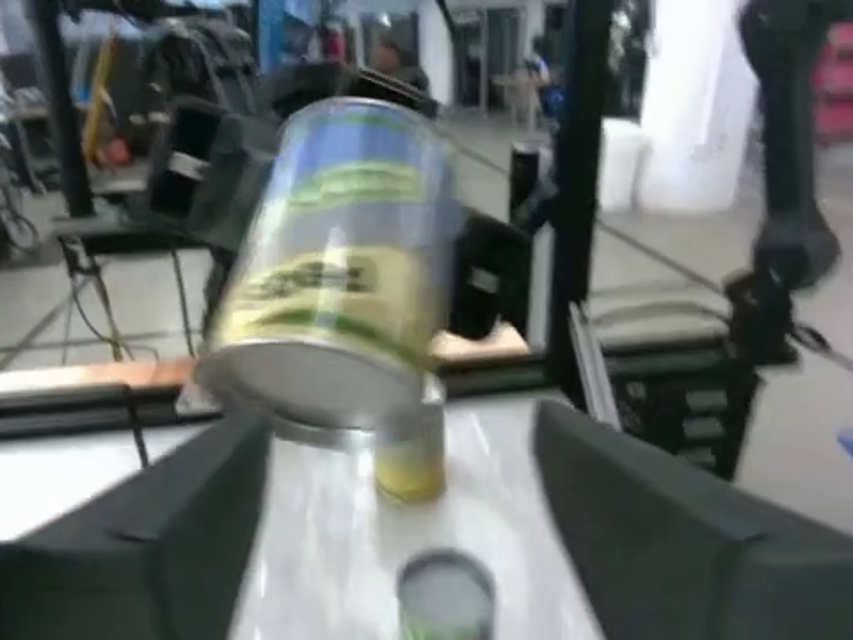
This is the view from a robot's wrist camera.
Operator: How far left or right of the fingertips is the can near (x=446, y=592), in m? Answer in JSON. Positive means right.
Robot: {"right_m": 0.049}
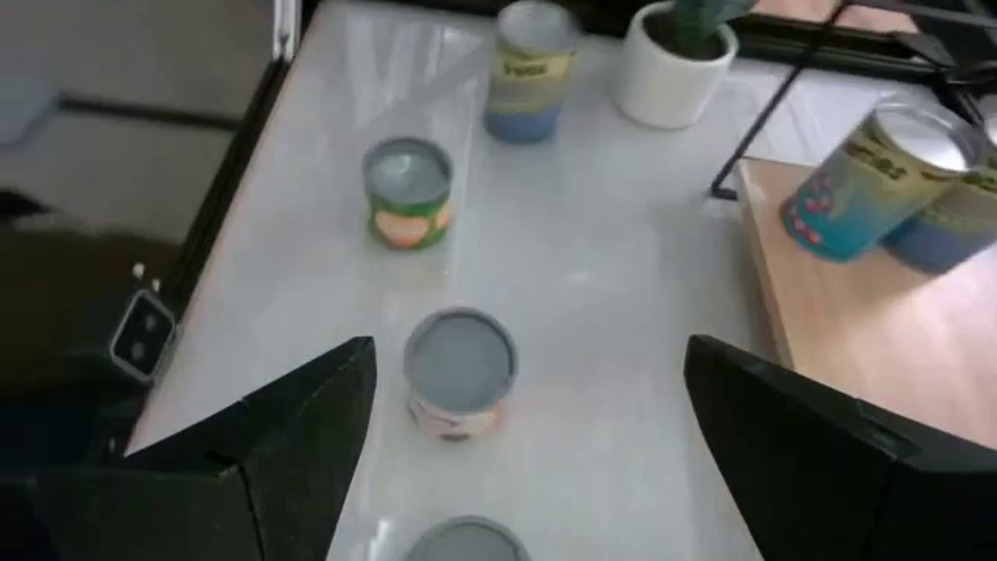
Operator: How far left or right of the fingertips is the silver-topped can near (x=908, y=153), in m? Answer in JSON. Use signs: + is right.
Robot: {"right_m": 0.235}
